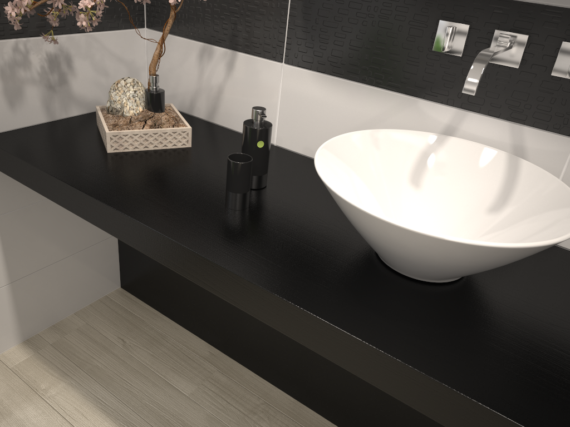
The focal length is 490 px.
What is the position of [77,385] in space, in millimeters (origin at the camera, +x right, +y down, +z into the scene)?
(-738, 669, 1755)

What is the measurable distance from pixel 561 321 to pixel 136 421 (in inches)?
52.7

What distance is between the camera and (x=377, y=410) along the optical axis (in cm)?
158

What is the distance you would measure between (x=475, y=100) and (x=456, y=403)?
0.78 metres

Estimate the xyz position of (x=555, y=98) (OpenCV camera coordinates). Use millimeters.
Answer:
(642, -234, 1170)

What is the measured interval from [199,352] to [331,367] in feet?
1.92

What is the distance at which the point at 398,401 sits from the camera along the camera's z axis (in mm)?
1515

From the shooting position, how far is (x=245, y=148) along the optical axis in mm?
1336

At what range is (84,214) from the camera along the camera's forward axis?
1.30 m

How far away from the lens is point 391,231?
2.88 feet

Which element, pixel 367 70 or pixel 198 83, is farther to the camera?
pixel 198 83

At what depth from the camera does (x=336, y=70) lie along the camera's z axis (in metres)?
1.48

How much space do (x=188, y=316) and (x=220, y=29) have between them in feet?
3.67

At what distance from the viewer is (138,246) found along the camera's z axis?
1.20 meters

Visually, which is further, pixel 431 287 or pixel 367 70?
pixel 367 70

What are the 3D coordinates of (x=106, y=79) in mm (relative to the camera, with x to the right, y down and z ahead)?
(-655, -433, 1807)

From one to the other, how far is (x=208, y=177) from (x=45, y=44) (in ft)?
2.33

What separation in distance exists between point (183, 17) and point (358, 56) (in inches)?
27.5

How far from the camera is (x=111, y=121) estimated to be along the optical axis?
1.57 m

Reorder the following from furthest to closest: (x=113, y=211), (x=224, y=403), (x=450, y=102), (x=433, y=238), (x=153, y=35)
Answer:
(x=153, y=35) > (x=224, y=403) > (x=450, y=102) > (x=113, y=211) > (x=433, y=238)

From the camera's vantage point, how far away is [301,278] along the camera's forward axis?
1.04 m

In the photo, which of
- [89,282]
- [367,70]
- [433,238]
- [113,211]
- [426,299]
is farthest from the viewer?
[89,282]

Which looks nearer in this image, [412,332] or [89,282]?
[412,332]
